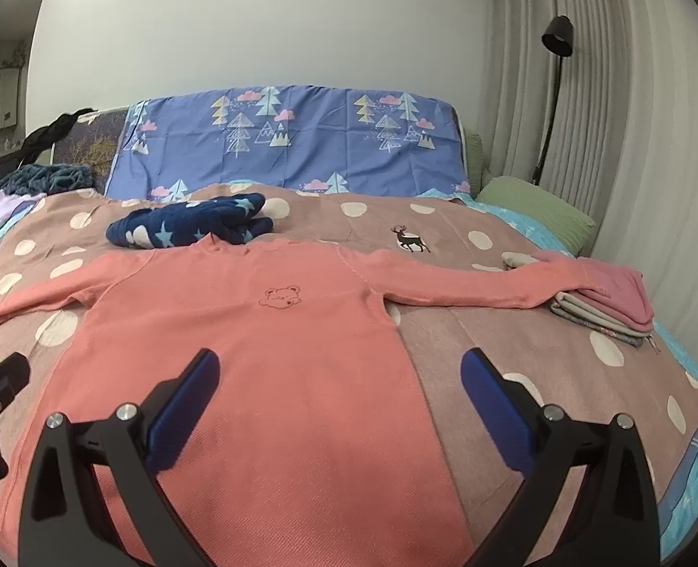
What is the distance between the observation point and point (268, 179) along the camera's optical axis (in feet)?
3.268

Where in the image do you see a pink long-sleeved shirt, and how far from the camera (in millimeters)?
[261, 360], 251 millimeters

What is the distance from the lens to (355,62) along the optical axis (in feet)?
3.499

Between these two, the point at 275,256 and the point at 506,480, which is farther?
the point at 275,256

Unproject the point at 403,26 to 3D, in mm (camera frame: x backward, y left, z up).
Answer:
(-1013, -282, 1239)

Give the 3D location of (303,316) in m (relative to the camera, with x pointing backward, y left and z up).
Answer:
(-0.305, 0.047, -0.035)

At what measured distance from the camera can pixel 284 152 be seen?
1.001 metres

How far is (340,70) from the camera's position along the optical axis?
3.514 feet

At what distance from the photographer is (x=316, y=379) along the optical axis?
0.237 metres

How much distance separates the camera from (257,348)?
0.861ft

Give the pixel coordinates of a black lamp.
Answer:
[558, 37]

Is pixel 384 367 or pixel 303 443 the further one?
pixel 384 367

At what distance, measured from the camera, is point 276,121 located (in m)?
0.982

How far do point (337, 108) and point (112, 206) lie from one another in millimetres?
899

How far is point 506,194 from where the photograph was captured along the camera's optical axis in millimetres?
999

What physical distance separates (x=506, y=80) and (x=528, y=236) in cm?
95.9

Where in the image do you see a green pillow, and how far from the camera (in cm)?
[536,213], 84.2 cm

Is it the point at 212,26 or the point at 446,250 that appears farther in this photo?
the point at 212,26

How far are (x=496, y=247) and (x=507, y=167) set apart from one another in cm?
81.8

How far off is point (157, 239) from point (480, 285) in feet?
1.869
